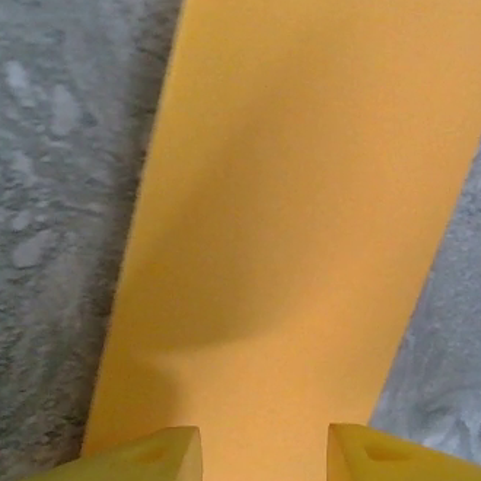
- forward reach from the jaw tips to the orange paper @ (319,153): 1.0 in
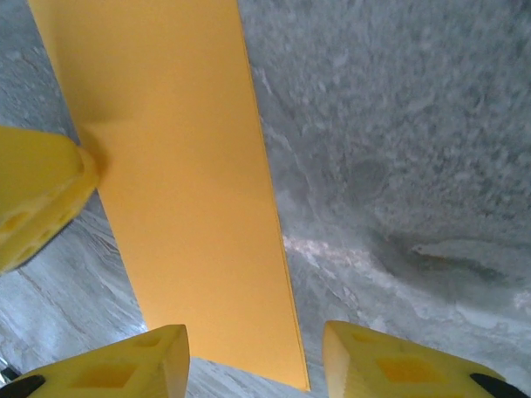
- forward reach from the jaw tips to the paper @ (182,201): 2.3 in
